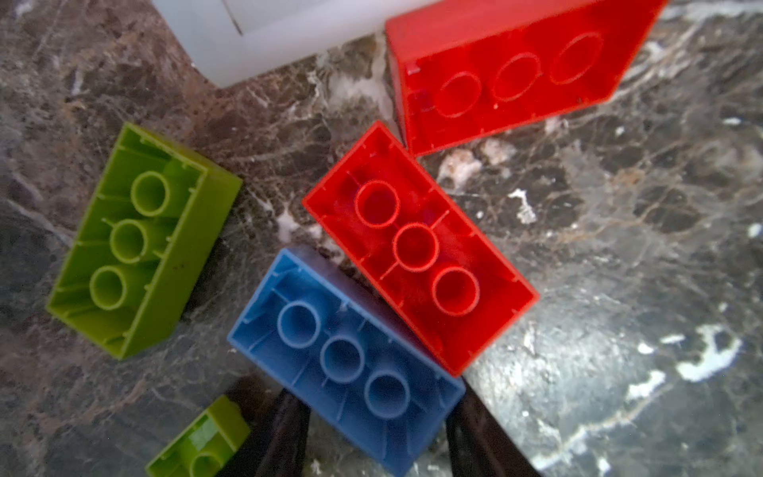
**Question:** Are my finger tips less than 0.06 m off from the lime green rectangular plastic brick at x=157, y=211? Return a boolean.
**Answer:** false

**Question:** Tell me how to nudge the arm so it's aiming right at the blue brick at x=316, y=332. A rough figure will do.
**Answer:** left: 0.02 m, up: 0.03 m

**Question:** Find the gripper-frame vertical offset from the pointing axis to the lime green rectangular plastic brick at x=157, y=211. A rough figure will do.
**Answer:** up: 0.05 m

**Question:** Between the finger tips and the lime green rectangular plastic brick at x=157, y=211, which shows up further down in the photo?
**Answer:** the finger tips

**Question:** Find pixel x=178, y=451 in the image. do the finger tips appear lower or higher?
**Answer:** higher

